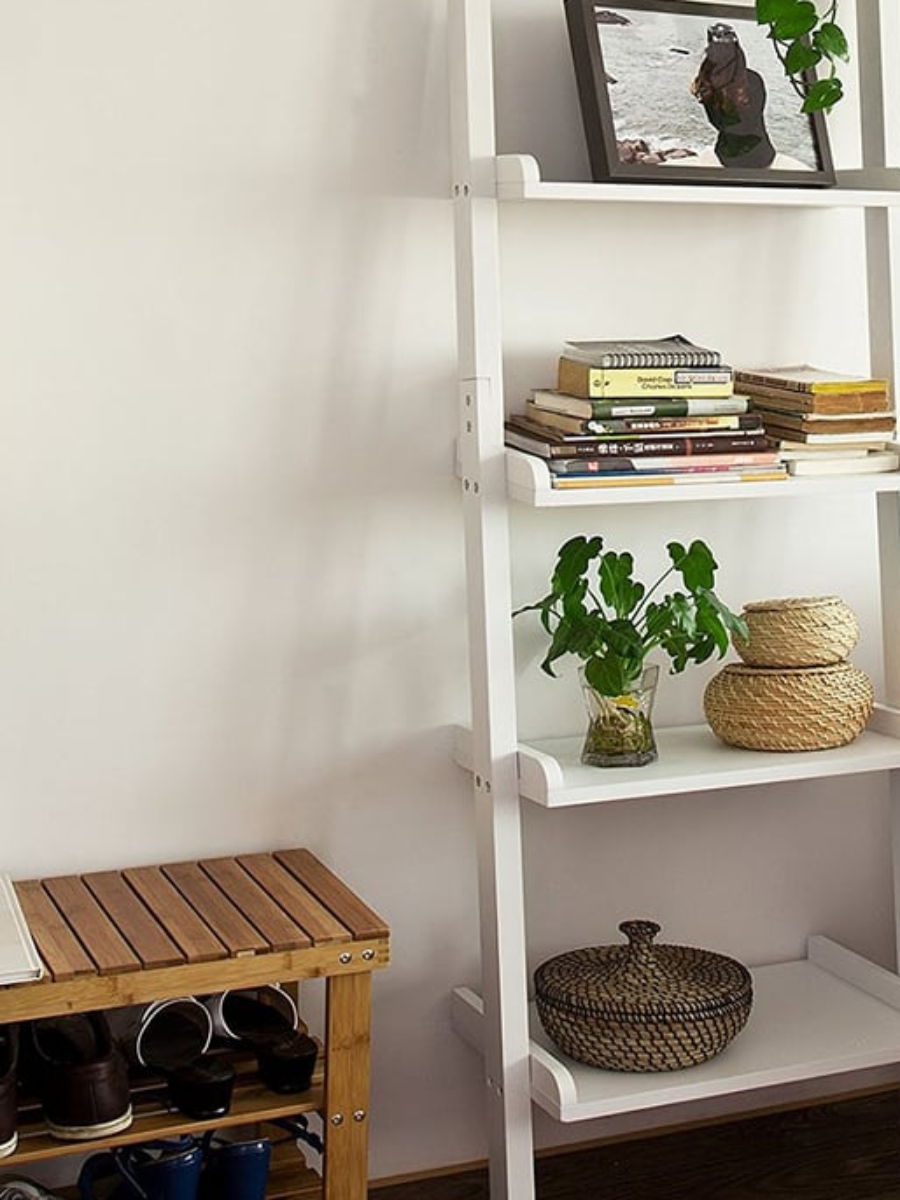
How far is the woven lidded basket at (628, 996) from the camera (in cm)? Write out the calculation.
Edges: (531, 993), (753, 993)
Actual size parallel to the image plane ≈ 25.6 cm
Apparent size = 753 - 531 = 222 px
Focal length ≈ 1980 px
Distance = focal length × actual size / apparent size = 1980 × 25.6 / 222 = 228.3 cm
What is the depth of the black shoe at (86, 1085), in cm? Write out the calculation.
Edges: (72, 1015), (92, 1140)
Actual size parallel to the image plane ≈ 12.7 cm
Apparent size = √((92 - 72)² + (1140 - 1015)²) = 127 px
Distance = focal length × actual size / apparent size = 1980 × 12.7 / 127 = 198.0 cm
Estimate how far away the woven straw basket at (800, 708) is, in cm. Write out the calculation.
Edges: (703, 707), (875, 707)
Actual size parallel to the image plane ≈ 20.7 cm
Apparent size = 875 - 703 = 172 px
Distance = focal length × actual size / apparent size = 1980 × 20.7 / 172 = 238.3 cm
